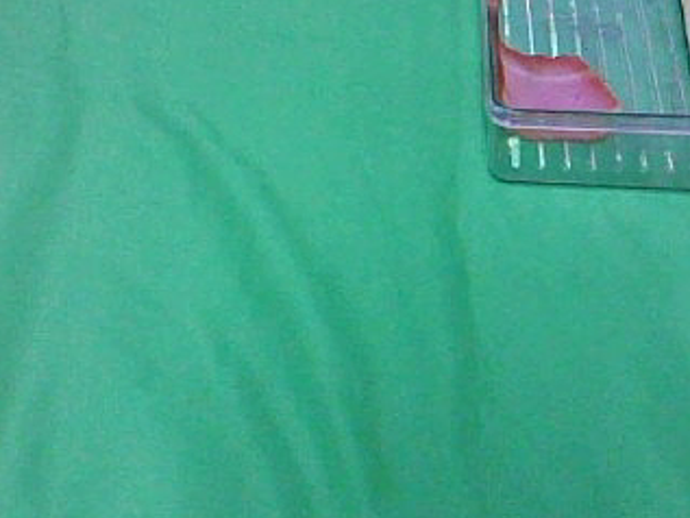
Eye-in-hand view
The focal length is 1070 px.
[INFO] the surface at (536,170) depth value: 458 millimetres
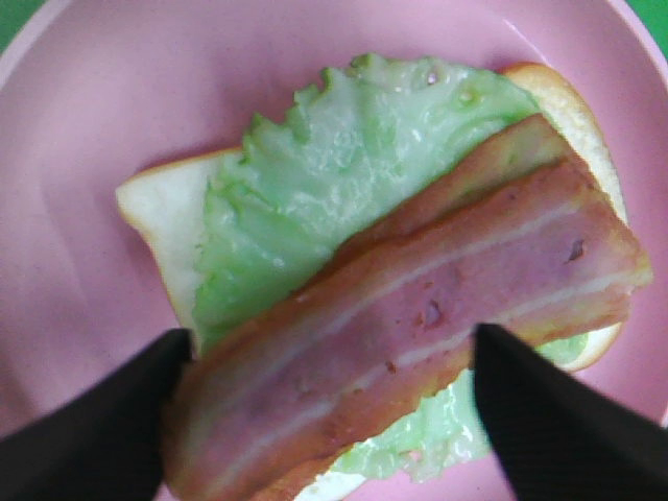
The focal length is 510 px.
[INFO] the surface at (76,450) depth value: 71 millimetres
